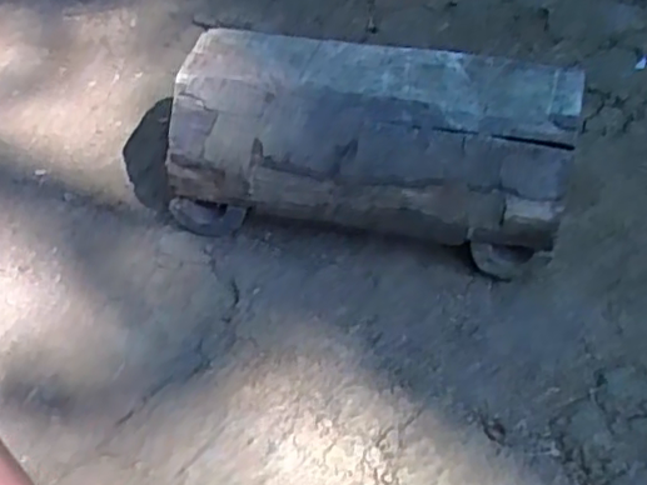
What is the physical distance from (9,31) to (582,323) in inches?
27.48

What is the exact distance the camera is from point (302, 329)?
538 millimetres

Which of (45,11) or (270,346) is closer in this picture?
(270,346)

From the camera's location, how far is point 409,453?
469 mm

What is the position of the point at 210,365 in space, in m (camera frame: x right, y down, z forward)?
(-0.076, 0.083, 0.522)

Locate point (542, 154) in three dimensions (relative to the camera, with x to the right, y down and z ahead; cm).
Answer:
(14.3, -5.8, 51.0)

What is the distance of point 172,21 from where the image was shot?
2.794 feet

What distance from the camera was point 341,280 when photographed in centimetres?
57.0

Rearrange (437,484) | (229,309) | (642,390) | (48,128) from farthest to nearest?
(48,128), (229,309), (642,390), (437,484)

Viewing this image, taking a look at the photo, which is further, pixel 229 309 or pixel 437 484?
pixel 229 309

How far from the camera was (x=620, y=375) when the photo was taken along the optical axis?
1.669 feet

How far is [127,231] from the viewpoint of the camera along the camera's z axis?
0.625 metres

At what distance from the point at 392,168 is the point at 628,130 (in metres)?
0.267

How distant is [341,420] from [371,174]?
0.168 meters

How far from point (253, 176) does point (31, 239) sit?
206mm

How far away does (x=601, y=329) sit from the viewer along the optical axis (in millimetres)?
534

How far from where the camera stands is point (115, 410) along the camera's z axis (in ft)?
1.637

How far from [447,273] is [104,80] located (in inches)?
16.34

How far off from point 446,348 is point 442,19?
1.392 ft

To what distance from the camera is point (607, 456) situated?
1.528ft

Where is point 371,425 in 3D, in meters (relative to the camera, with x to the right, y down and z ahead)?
(0.030, 0.114, 0.484)

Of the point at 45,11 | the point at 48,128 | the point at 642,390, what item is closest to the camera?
the point at 642,390

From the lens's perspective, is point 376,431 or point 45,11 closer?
point 376,431
